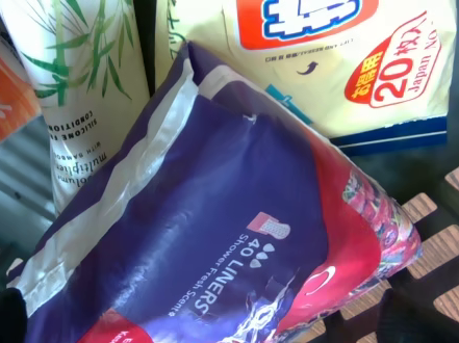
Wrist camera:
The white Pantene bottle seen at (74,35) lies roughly 3.7 in from the fingertips.
